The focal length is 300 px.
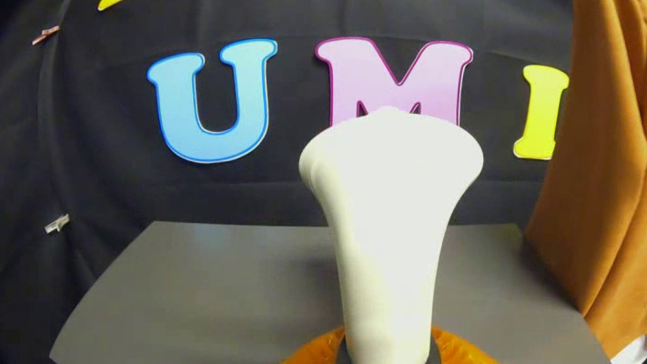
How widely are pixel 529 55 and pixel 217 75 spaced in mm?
733

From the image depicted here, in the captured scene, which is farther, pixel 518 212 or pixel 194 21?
pixel 518 212

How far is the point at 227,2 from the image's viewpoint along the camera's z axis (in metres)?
0.515

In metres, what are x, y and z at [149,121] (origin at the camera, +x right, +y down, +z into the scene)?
(-0.429, -0.170, 0.619)

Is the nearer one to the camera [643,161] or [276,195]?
[643,161]

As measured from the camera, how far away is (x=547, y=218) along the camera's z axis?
24.1cm

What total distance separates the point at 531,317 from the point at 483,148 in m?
0.565

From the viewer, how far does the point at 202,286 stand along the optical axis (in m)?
0.266

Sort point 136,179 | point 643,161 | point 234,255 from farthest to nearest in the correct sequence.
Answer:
point 136,179 > point 234,255 > point 643,161

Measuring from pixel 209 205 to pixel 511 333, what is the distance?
693mm

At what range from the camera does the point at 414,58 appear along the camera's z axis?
57.1cm

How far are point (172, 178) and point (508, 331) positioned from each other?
0.743 metres

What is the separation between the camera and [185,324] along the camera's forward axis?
0.218 m

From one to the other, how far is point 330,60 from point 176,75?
13.84 inches

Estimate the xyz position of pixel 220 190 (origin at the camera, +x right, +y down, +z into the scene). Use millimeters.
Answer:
(-254, 20, 695)

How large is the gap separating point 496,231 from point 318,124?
44.4cm

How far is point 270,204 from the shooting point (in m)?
0.709

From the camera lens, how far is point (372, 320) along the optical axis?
0.101 meters

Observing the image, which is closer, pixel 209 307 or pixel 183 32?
pixel 209 307

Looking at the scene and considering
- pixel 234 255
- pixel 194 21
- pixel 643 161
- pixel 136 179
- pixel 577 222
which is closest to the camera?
pixel 643 161

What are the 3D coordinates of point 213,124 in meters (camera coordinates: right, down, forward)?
(-0.252, -0.147, 0.632)

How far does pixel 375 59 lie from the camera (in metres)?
0.576

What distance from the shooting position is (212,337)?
0.677 ft
